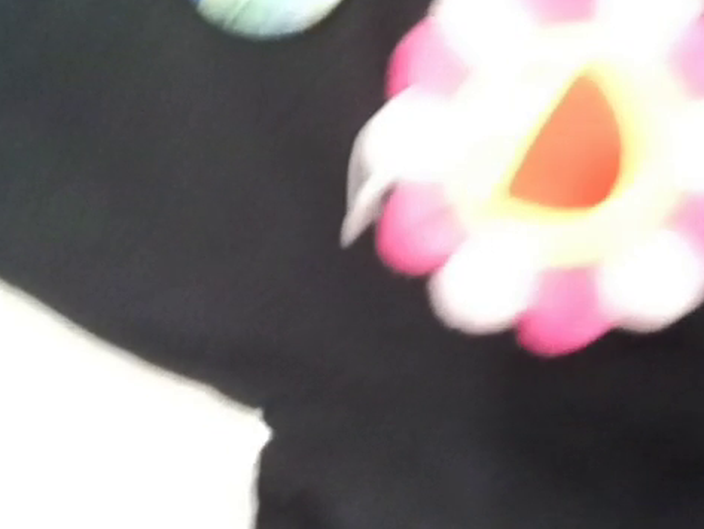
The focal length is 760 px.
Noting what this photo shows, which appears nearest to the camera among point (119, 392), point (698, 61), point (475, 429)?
point (698, 61)

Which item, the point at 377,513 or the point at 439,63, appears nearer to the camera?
the point at 439,63

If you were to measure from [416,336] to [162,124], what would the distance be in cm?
7.0

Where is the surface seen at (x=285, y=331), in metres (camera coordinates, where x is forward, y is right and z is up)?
(0.155, -0.014, -0.014)

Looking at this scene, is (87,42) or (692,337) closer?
(692,337)

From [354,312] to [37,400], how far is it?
0.086 meters

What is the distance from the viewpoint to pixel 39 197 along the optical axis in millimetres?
170

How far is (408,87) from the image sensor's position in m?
0.139

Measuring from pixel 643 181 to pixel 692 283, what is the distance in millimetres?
19

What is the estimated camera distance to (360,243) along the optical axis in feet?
0.490

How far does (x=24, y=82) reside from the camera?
16.8 cm

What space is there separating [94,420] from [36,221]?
0.049 meters

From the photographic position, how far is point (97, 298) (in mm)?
167

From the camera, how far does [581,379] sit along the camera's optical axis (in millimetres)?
141

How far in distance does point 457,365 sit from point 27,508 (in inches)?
4.66

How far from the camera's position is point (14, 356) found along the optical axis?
0.178m

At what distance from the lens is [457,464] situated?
148 mm

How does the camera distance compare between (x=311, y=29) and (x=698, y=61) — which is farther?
(x=311, y=29)

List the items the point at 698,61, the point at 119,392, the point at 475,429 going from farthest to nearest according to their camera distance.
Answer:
the point at 119,392
the point at 475,429
the point at 698,61

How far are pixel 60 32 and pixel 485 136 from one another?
10.1 cm

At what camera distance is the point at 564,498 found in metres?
0.144

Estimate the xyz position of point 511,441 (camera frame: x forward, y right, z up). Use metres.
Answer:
(0.145, 0.031, -0.035)

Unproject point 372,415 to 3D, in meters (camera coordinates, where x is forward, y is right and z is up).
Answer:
(0.152, 0.004, -0.030)
